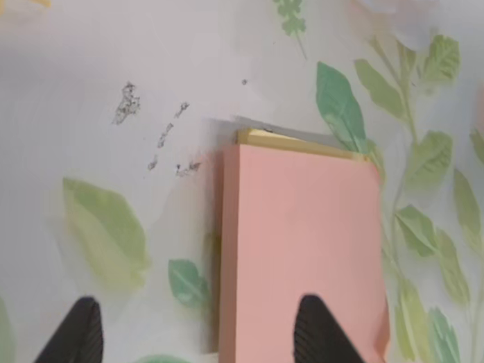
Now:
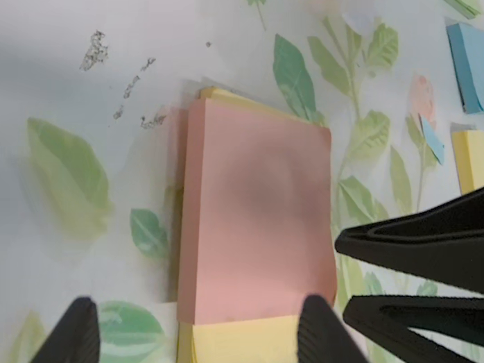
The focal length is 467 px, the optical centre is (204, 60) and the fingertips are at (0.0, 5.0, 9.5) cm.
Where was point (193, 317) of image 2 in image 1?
out of view
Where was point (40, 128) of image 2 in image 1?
[75, 187]
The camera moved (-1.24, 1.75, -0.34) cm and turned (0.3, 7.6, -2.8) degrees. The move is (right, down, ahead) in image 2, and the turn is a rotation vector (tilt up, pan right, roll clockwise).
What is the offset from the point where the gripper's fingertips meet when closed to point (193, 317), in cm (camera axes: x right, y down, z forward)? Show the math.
Same point in image 1: out of view, so can't triangulate
Depth by eye ≈ 16.2 cm
Right of the camera ≈ -0.4 cm
Down from the camera ≈ 8.4 cm
From the fingertips = (right, down, depth) − fingertips = (-0.4, 8.4, 16.2) − (0.0, 5.0, 9.5) = (-0.4, 3.4, 6.7) cm
Between the fingers? no
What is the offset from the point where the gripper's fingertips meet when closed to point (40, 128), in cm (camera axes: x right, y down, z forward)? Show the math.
Same point in image 1: (75, 187)
Lens distortion: small, but non-square pixels can throw off triangulation
Depth by eye ≈ 15.8 cm
Right of the camera = (x − centre x) × depth ÷ focal length = (40 − 204) × 15.8 ÷ 467 = -5.5 cm
Down from the camera = (y − centre y) × depth ÷ focal length = (128 − 60) × 15.8 ÷ 467 = 2.3 cm
From the fingertips = (right, down, depth) − fingertips = (-5.5, 2.3, 15.8) − (0.0, 5.0, 9.5) = (-5.5, -2.7, 6.3) cm
Between the fingers? no
